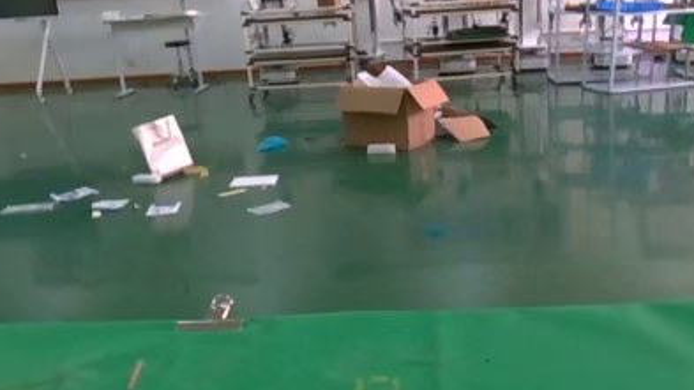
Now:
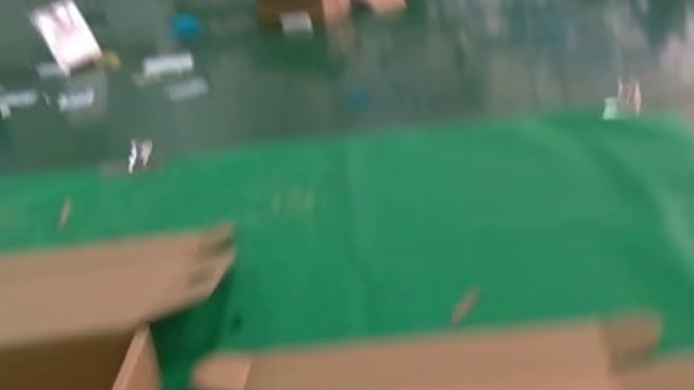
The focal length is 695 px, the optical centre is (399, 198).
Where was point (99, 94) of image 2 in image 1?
[186, 204]
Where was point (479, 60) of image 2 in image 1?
[561, 199]
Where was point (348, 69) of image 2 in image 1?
[428, 198]
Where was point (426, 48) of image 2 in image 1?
[507, 182]
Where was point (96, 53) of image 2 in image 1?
[188, 165]
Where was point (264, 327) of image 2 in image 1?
out of view
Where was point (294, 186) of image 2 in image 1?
[379, 367]
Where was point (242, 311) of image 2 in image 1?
out of view
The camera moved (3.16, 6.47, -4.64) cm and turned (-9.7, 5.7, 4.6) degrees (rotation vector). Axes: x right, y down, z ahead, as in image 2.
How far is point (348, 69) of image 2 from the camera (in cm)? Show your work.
Same point in image 1: (428, 198)
Lens distortion: small
Corrected for the turn = (428, 198) rotated by (9.7, -5.7, -4.6) degrees = (354, 80)
Disparity in y = 80 - 69 = 11 px
Pixels from centre = 80 - 198 = -118 px
Depth = (focal length * move down - pixels from centre * move ahead) / disparity = (695 * 6.47 - (-118) * (-4.64)) / 11 = (4496.65 - 547.52) / 11 = 3949.13 / 11 = 359.0 cm
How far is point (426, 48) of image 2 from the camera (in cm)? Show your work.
Same point in image 1: (507, 182)
Lens distortion: small
Corrected for the turn = (507, 182) rotated by (9.7, -5.7, -4.6) degrees = (432, 58)
Disparity in y = 58 - 48 = 10 px
Pixels from centre = 58 - 198 = -140 px
Depth = (focal length * move down - pixels from centre * move ahead) / disparity = (695 * 6.47 - (-140) * (-4.64)) / 10 = (4496.65 - 649.6) / 10 = 3847.05 / 10 = 384.7 cm
